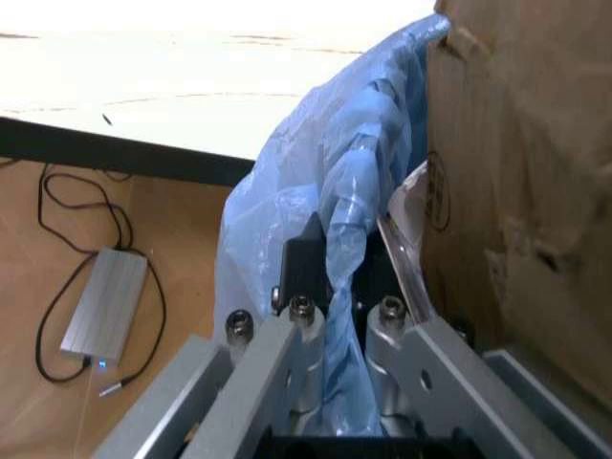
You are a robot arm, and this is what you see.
Which has the larger depth value, point <124, 280> or point <169, 188>?
point <169, 188>
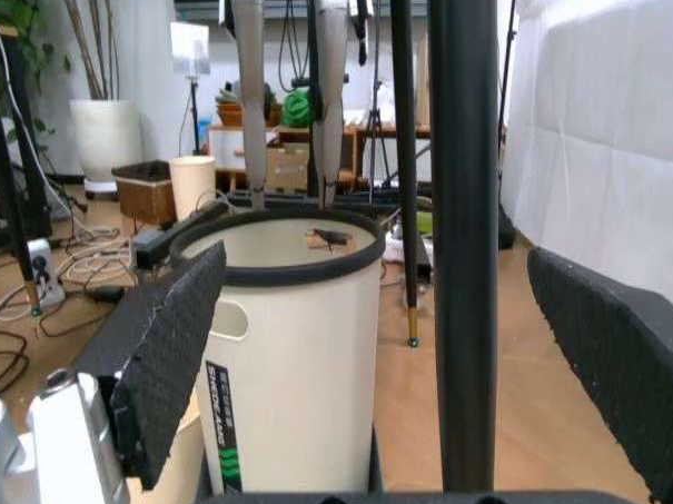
Which has the larger depth value, point <81, 322> or point <259, 325>?
point <81, 322>
